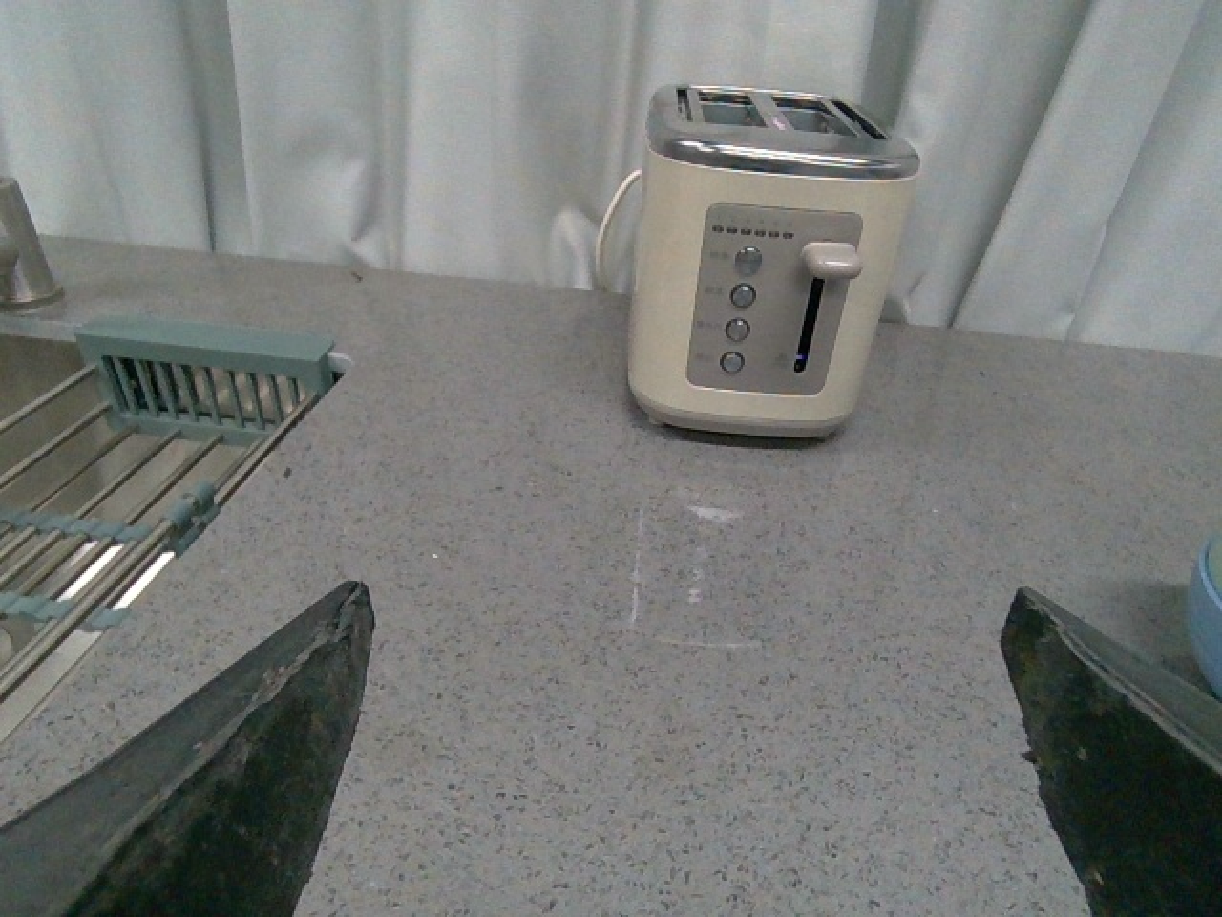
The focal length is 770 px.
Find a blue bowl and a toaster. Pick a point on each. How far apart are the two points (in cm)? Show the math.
Blue bowl: pixel (1207, 574), depth ≈ 33.7 cm
Toaster: pixel (778, 191), depth ≈ 40.1 cm
Difference in the image plane ≈ 26.3 cm
Depth difference = 40.1 - 33.7 = 6.4 cm
Total distance = √(difference in the image plane² + depth difference²) = √(26.3² + 6.4²) = 27.1 cm
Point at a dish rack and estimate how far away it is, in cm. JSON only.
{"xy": [138, 457], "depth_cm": 59.1}
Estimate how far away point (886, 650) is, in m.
0.354
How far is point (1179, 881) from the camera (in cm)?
7.2
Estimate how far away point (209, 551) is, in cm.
38.9
